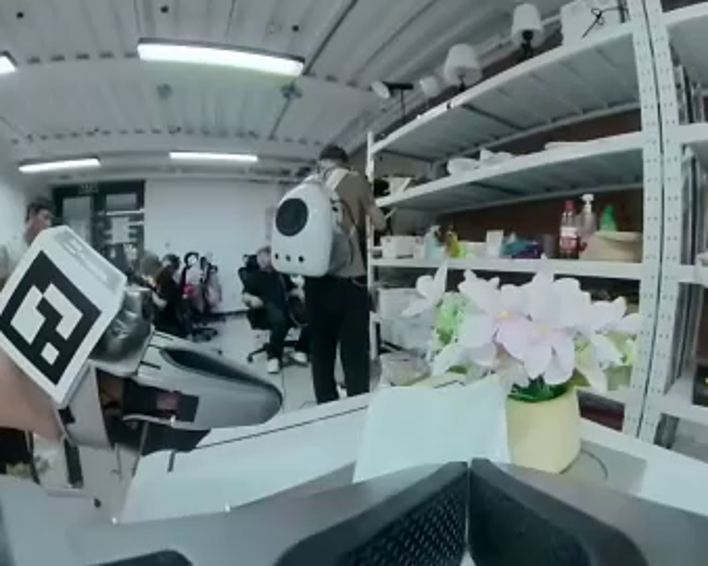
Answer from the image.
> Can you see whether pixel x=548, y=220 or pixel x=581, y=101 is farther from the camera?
pixel x=548, y=220
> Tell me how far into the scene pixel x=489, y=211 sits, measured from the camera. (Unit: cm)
202
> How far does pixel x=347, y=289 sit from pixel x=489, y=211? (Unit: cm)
116
